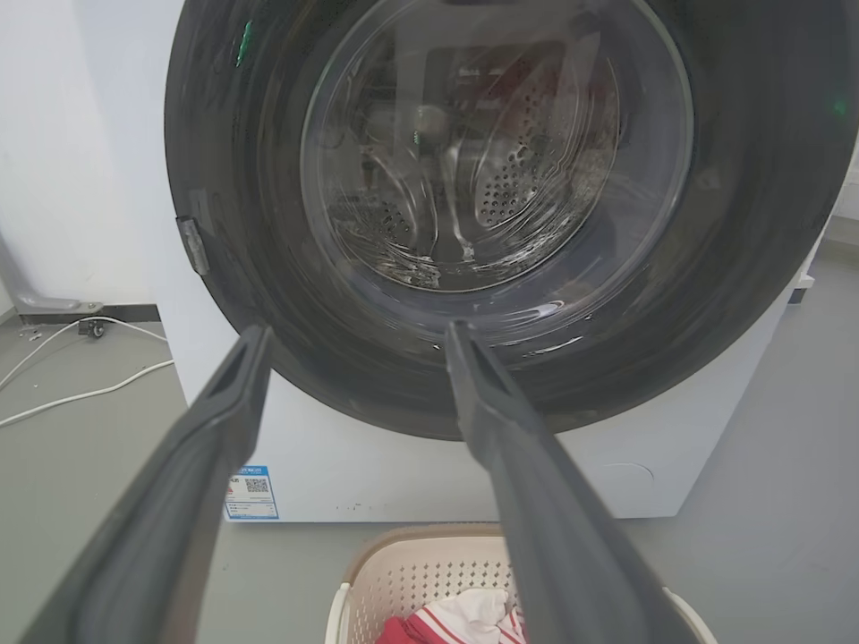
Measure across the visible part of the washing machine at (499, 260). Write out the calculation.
Actual span ≈ 53.9 cm
Edge pixels: (146, 260), (803, 260)
Span in the image = 803 − 146 = 657 px
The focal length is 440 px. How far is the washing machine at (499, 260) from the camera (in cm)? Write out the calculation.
Distance from the camera = focal length × actual span / span in the image = 440 × 53.9 / 657 = 36.1 cm
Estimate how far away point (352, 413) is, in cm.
43.2
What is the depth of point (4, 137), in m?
0.912
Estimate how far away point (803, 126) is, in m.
0.282
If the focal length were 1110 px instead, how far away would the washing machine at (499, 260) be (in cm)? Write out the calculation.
Distance from the camera = focal length × actual span / span in the image = 1110 × 53.9 / 657 = 91.1 cm
